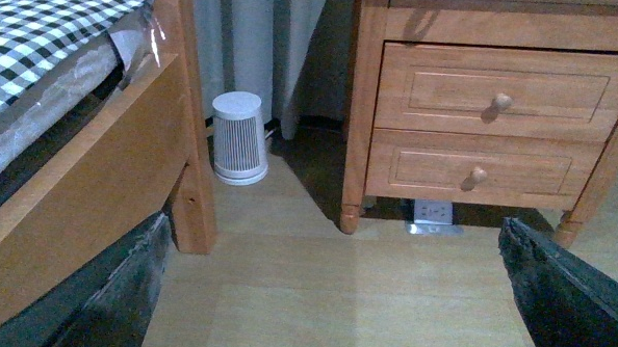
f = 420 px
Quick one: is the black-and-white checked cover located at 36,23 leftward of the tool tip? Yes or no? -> Yes.
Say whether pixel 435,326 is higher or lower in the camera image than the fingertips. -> Lower.
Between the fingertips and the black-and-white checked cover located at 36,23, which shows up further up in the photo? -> The black-and-white checked cover located at 36,23.
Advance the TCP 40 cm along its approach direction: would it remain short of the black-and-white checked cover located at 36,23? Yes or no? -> No.
